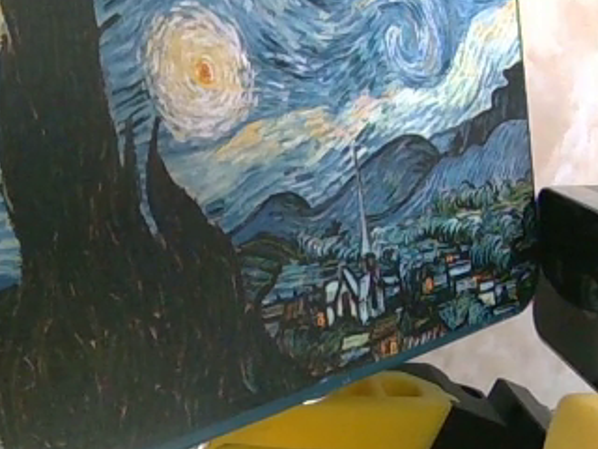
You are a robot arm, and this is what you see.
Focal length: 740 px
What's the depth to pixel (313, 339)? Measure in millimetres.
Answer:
139 millimetres
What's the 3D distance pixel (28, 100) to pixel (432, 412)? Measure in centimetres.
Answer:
13.9 centimetres
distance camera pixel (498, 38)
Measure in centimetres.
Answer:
18.7 centimetres
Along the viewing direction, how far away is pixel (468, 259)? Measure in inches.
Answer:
6.9 inches
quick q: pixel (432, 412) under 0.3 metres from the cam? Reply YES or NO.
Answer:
YES
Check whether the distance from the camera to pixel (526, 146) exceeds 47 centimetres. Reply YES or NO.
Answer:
NO
